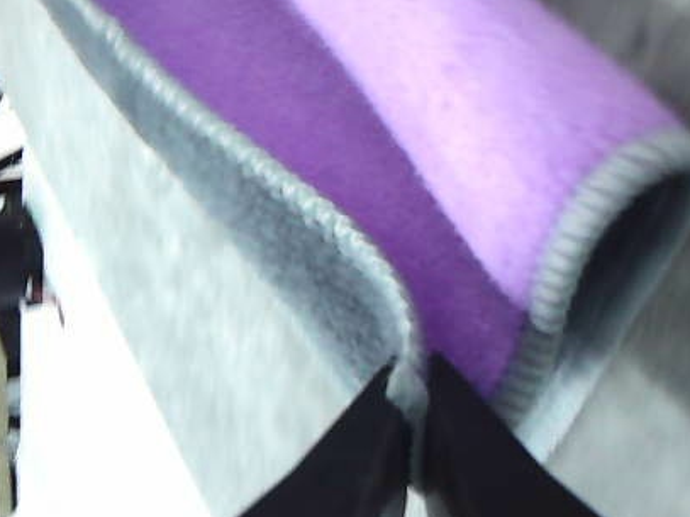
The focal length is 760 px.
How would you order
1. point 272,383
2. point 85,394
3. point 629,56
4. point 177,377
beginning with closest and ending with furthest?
point 629,56
point 272,383
point 177,377
point 85,394

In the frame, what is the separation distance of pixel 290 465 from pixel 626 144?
173 mm

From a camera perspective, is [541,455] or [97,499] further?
[97,499]

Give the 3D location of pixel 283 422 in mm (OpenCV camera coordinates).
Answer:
(-19, 51, 247)

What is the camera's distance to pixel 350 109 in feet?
0.482

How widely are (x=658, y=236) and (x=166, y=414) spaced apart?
0.276 m

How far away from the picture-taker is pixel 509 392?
122 mm

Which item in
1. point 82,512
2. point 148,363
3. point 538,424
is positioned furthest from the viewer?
point 82,512

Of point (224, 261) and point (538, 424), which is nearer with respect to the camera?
point (538, 424)

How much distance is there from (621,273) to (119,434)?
35.9 cm

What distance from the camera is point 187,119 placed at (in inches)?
6.54

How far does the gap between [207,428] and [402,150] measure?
0.656ft

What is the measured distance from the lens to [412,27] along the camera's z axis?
135 millimetres

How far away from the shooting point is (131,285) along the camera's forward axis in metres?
0.362

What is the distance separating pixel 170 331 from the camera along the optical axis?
1.074 feet

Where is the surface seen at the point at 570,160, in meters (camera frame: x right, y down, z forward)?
(0.033, -0.014, 0.110)

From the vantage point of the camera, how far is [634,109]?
4.26 inches

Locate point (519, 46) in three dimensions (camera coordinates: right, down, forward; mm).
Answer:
(28, -34, 121)

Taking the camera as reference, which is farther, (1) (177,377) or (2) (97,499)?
(2) (97,499)

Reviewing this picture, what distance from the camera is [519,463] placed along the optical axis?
89 millimetres

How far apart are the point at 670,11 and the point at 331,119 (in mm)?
67

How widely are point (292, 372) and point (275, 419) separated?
0.025 metres

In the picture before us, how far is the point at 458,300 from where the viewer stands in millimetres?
127
